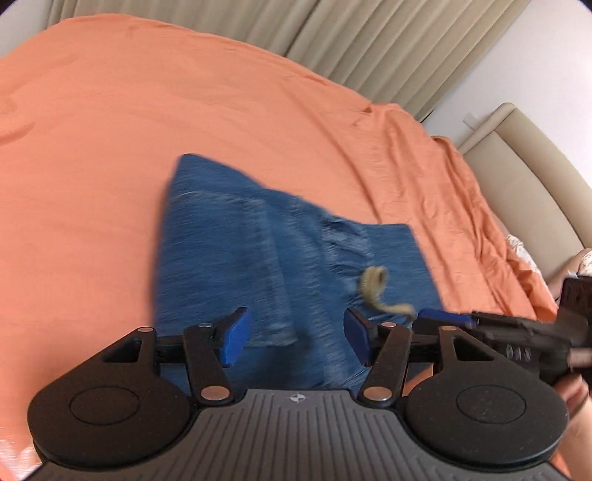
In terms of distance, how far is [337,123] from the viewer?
0.64m

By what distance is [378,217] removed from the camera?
0.48 m

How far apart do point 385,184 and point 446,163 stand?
1.597ft

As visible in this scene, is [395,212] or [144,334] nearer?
[144,334]

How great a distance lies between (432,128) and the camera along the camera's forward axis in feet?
5.66

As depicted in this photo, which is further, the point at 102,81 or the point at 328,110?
the point at 328,110

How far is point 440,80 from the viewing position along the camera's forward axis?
1.48m

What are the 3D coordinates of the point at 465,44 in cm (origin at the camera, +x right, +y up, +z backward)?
(112.7, 141.1, -124.3)

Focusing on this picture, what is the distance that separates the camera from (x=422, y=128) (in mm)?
902

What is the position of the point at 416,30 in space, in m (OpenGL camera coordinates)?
(0.701, 1.327, -1.170)

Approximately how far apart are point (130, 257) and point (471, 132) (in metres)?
1.94

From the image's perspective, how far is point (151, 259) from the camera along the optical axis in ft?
0.71

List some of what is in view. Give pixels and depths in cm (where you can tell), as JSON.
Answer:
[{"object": "beige padded headboard", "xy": [533, 166]}, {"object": "orange bedsheet", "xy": [184, 103], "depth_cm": 36.1}, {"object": "blue denim pants", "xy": [258, 259]}]

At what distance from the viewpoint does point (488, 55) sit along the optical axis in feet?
4.19

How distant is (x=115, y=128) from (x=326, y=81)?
73.7 centimetres

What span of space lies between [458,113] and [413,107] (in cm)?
34.4

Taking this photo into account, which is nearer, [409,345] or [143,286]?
[409,345]

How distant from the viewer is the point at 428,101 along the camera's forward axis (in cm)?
162.3
